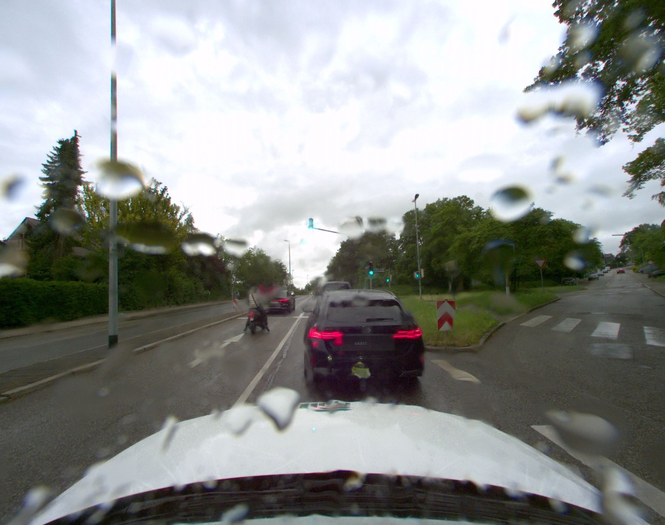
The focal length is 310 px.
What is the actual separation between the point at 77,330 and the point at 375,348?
15675 mm

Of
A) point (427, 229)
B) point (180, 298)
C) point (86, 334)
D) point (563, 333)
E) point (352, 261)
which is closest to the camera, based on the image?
point (563, 333)

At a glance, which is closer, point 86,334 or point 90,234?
point 86,334

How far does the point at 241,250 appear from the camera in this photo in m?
72.6

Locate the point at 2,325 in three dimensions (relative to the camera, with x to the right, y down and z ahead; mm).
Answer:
(-14927, 2821, 13210)

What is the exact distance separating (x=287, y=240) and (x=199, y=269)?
20.5 m

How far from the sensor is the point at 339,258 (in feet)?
234

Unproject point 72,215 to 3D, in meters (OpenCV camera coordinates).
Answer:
(-21.64, -3.82, 25.18)

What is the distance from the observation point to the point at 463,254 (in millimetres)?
19349

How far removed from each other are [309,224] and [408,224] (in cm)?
3444

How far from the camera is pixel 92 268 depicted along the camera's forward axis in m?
21.6

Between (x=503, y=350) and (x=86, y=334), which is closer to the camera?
(x=503, y=350)

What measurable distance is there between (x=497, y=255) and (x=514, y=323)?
598cm

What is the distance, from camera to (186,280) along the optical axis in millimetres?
35543

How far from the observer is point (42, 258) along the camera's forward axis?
2366 cm

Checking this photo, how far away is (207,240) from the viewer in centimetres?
4242

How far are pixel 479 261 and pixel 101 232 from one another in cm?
2716

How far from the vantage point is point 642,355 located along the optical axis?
617 centimetres

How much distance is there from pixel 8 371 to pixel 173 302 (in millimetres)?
26506

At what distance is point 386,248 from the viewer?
59397 millimetres

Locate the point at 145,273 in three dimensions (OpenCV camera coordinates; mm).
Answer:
(-15553, 915, 24986)

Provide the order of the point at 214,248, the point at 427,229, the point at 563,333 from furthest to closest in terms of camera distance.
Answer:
the point at 427,229 → the point at 214,248 → the point at 563,333

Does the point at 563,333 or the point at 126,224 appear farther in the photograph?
the point at 126,224
